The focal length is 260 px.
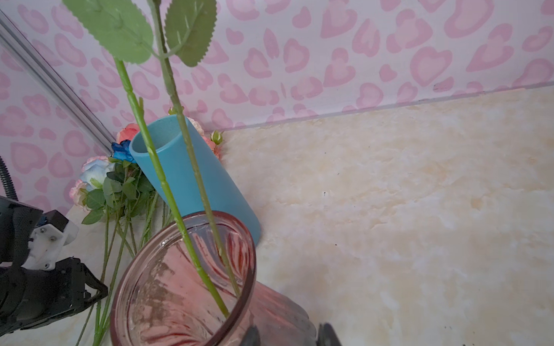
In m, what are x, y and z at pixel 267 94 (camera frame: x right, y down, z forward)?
(-0.022, -0.173, 0.632)

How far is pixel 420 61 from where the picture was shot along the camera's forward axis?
0.511 metres

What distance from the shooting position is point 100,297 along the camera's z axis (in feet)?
1.329

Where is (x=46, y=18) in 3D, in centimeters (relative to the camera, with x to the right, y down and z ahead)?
(-51.2, -31.9, 61.8)

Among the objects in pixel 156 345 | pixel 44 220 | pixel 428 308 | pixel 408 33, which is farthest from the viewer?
pixel 408 33

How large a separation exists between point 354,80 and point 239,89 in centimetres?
26.8

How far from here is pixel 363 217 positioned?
0.391 metres

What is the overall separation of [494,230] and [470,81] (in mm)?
327

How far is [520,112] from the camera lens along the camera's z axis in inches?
17.17

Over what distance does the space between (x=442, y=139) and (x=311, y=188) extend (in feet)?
0.809

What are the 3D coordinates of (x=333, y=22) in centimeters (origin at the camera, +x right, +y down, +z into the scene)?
(10.7, -26.4, 50.0)

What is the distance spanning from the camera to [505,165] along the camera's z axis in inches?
14.91

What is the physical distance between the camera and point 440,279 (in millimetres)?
302

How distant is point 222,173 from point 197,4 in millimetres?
210

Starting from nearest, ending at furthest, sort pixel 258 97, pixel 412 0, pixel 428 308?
pixel 428 308 < pixel 412 0 < pixel 258 97

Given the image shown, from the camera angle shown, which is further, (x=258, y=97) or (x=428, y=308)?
(x=258, y=97)

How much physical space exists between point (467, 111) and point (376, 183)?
230 mm

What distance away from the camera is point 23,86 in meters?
0.676

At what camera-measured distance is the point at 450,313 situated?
27.5 centimetres

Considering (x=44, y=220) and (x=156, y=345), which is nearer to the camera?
(x=156, y=345)

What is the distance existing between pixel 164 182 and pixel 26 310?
0.292 meters

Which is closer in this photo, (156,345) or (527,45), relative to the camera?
(156,345)

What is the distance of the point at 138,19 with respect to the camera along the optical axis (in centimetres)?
14.3
